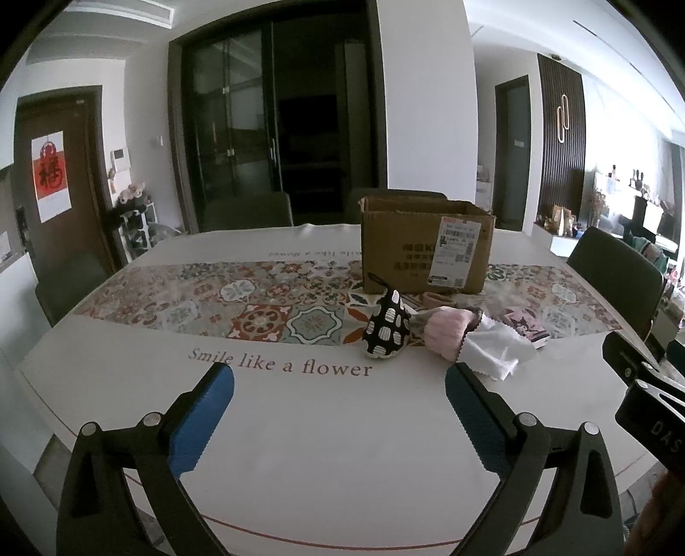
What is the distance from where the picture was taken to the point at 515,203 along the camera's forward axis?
2.68 m

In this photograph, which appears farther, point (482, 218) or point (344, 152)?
point (344, 152)

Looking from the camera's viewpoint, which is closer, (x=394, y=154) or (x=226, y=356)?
(x=226, y=356)

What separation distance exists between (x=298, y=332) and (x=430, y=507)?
303 millimetres

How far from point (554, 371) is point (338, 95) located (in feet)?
6.12

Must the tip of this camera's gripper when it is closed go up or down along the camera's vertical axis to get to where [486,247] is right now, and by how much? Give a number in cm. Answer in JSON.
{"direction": "up", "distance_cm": 11.2}

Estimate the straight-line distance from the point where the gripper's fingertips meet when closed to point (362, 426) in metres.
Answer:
0.17

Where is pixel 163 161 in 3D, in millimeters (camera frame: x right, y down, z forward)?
(-1390, -1026, 1547)

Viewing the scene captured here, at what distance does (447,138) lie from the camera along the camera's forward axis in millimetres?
1335

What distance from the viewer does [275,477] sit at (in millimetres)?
205

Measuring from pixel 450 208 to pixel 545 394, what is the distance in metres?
0.41

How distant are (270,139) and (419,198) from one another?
1.47 meters

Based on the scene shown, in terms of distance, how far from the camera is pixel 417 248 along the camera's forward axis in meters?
0.42

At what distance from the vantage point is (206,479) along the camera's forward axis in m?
0.19

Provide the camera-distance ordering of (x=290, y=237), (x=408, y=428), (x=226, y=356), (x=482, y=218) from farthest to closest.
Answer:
(x=290, y=237) > (x=482, y=218) > (x=226, y=356) > (x=408, y=428)

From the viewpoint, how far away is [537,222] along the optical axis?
2.11 metres

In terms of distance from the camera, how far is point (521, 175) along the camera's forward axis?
2.42m

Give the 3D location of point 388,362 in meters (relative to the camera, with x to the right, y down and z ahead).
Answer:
(0.064, 0.095, 0.336)

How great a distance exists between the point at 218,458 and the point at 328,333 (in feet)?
0.78

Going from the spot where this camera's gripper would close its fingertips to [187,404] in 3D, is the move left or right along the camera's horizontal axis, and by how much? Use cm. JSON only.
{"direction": "left", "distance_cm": 5.1}

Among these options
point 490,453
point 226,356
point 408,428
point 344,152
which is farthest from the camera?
point 344,152

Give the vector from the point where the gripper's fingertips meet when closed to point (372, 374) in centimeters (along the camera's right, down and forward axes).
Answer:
(4.2, 7.1, 19.0)

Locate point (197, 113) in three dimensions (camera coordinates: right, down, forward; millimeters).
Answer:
(-1084, -1350, 1450)

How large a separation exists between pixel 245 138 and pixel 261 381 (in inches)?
71.77

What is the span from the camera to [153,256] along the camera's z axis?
0.77m

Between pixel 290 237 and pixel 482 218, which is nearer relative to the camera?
pixel 482 218

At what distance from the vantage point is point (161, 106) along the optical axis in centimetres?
130.7
